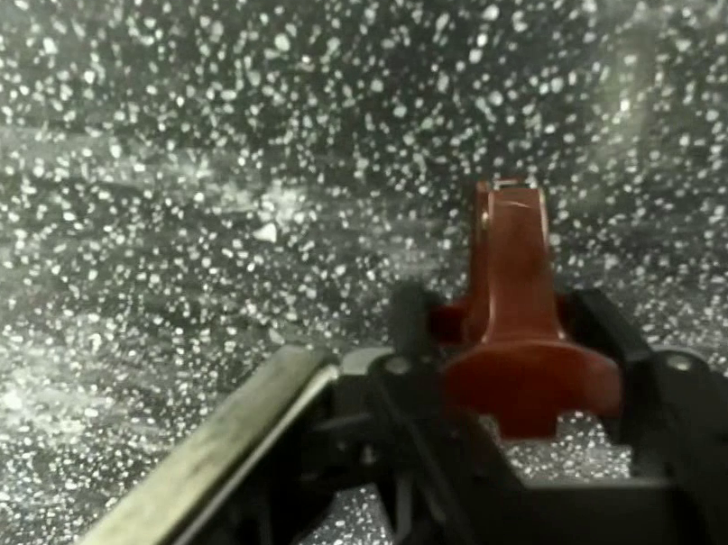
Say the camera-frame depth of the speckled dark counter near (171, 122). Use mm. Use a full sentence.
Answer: The distance from the camera to the speckled dark counter near (171, 122) is 151mm.
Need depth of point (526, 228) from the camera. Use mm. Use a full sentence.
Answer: From the viewpoint of this photo, point (526, 228) is 144mm away.
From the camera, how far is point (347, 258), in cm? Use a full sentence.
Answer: The range from the camera to point (347, 258) is 16.7cm.
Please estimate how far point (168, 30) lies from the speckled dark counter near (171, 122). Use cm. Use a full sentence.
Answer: A string stretched from point (168, 30) to the speckled dark counter near (171, 122) would measure 2.0cm.
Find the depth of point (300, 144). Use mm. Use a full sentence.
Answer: Relative to the camera, point (300, 144) sits at a depth of 153mm.
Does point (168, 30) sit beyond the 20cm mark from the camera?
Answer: no
